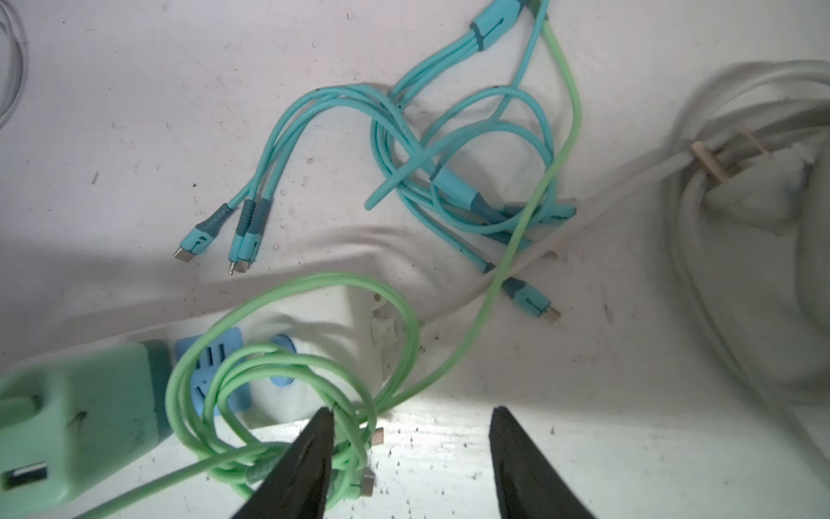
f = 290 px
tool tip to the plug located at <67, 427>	0.113 m
